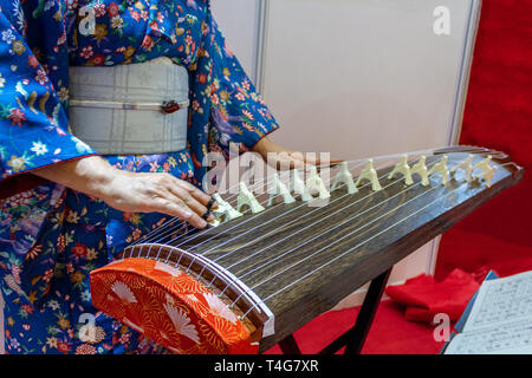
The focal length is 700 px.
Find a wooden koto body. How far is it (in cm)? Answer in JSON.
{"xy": [324, 242], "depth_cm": 136.7}
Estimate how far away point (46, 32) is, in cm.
128.8
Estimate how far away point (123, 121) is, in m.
1.416
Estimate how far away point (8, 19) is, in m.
1.222
